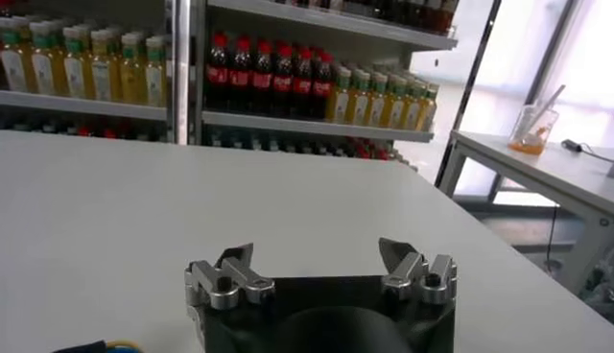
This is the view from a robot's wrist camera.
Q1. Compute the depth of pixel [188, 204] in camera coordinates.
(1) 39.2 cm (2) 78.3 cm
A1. (1) 39.2 cm

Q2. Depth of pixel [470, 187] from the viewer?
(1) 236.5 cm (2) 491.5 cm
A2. (1) 236.5 cm

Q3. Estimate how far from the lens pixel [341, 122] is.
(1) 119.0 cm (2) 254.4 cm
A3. (1) 119.0 cm

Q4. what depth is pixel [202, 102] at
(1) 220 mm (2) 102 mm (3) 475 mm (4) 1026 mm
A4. (4) 1026 mm

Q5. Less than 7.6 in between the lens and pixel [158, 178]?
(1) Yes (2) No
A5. (2) No

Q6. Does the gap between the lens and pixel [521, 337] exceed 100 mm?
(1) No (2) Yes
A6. (2) Yes

